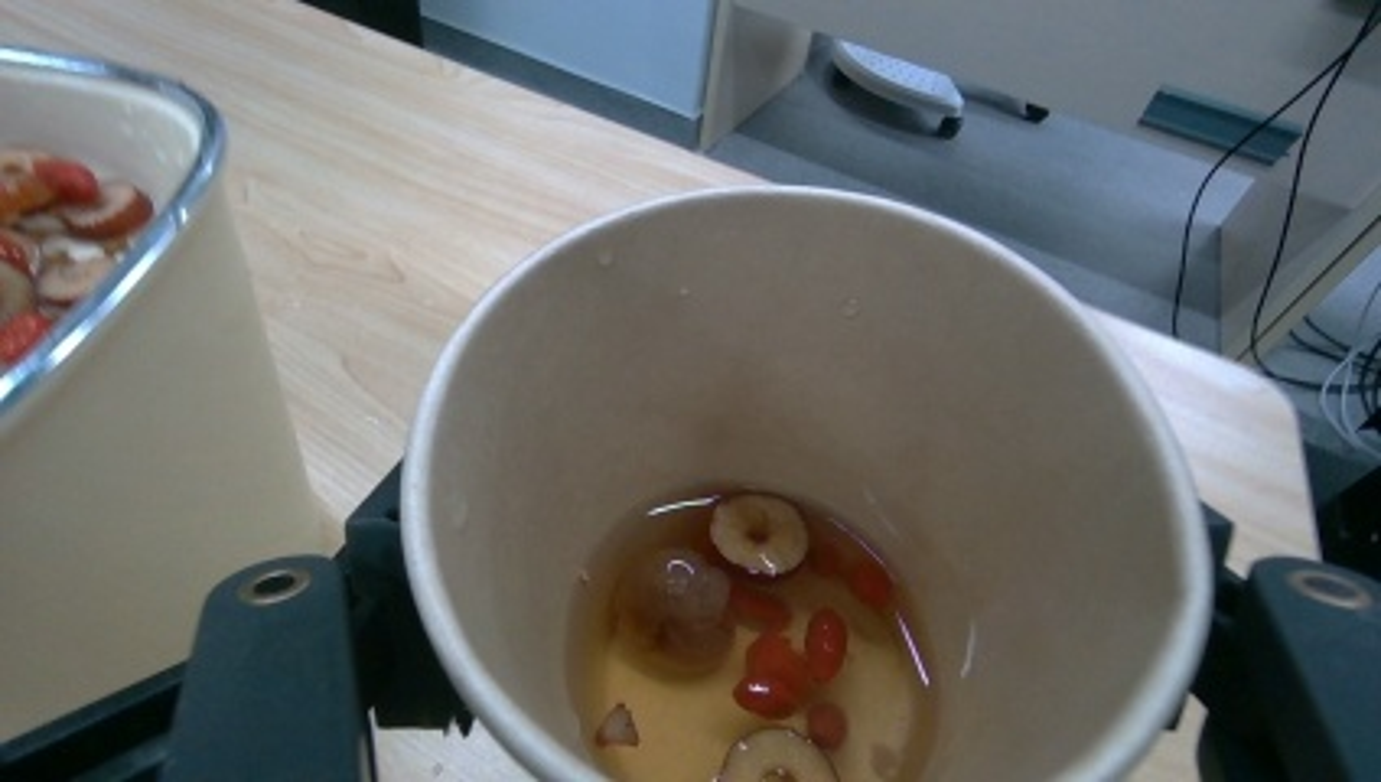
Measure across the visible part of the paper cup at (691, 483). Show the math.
Real size ~ 7.7 cm
Edges: (405, 483), (1190, 483)
Size in pixels = 1190 - 405 = 785 px
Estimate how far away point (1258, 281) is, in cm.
133.6
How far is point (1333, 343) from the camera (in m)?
1.40
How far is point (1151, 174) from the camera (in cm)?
182.5
